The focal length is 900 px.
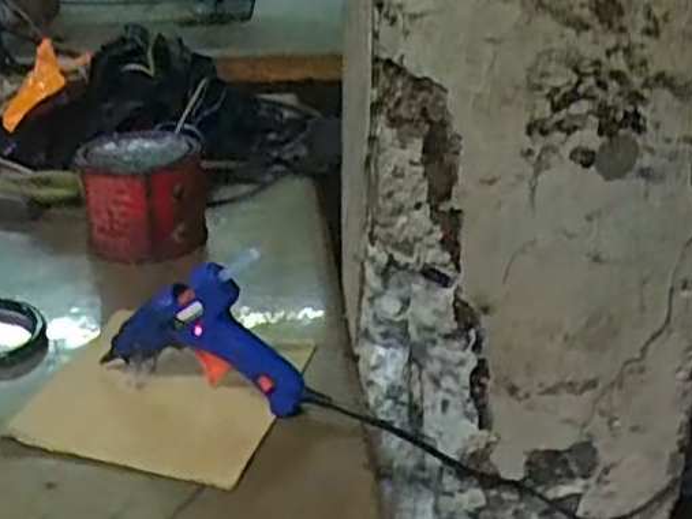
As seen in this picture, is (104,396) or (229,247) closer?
(104,396)

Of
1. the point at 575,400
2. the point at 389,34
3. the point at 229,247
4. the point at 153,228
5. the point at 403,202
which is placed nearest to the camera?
the point at 389,34

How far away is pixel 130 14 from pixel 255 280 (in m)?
1.170

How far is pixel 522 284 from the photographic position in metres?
0.519

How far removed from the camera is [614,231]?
500 mm

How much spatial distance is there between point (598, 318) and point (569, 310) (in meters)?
0.019

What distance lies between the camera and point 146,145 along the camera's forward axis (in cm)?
82.0

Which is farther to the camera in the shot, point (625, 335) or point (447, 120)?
point (625, 335)

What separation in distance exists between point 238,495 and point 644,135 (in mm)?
298

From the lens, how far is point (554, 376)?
1.792 ft

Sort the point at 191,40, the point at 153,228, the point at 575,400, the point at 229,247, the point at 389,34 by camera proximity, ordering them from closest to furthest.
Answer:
1. the point at 389,34
2. the point at 575,400
3. the point at 153,228
4. the point at 229,247
5. the point at 191,40

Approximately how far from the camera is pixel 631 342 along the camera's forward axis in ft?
1.778

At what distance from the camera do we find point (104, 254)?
2.620ft

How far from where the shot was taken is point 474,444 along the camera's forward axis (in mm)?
572

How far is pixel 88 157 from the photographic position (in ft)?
2.582

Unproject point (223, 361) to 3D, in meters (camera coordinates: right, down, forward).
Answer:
(-0.079, 0.065, 0.579)

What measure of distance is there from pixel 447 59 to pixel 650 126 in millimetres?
113

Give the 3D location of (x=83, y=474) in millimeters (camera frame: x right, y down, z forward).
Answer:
(-155, 127, 531)

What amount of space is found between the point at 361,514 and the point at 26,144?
63.3 centimetres

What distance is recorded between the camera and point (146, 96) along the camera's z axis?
103.8 centimetres

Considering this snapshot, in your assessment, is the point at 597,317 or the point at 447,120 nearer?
the point at 447,120

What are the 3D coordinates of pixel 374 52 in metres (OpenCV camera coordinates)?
(0.015, -0.108, 0.472)

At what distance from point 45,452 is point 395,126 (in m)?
0.290
